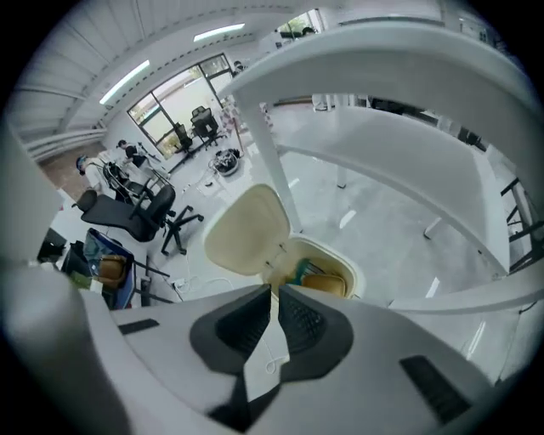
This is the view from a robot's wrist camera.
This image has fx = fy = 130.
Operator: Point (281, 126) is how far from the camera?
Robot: It's 221.5 centimeters away.
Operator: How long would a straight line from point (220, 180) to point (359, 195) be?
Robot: About 168.4 centimeters apart.
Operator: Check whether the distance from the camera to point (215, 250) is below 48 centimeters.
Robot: Yes
